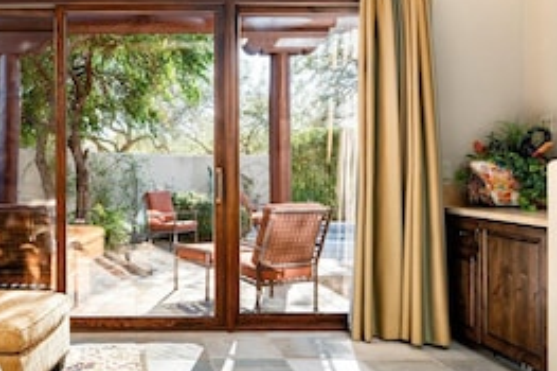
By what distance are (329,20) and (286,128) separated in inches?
32.6

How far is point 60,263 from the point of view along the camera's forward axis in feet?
14.7

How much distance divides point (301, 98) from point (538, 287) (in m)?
1.91

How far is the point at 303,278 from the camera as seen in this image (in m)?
4.87

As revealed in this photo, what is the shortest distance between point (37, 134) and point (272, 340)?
7.10 ft

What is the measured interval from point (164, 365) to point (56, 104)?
1946 millimetres

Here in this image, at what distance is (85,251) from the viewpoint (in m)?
4.57

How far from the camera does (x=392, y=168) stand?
4702mm

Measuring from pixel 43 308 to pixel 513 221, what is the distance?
2644 mm

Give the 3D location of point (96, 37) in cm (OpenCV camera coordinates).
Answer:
(-129, -106, 454)

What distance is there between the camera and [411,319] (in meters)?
4.71

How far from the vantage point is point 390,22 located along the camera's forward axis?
470 cm

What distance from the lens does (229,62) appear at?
15.4ft

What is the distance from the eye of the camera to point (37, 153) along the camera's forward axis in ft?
14.7

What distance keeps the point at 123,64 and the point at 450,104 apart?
7.54 ft

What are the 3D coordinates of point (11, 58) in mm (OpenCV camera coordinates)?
(-1901, -911, 4447)

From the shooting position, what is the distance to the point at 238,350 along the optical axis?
430cm

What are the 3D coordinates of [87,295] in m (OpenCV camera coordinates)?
(-1.36, 0.79, 4.58)
